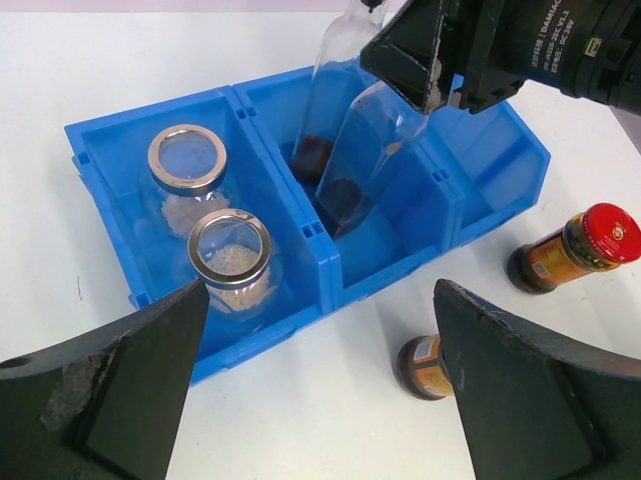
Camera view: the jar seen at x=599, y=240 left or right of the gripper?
right
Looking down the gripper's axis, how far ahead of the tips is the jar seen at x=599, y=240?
roughly 0.162 metres
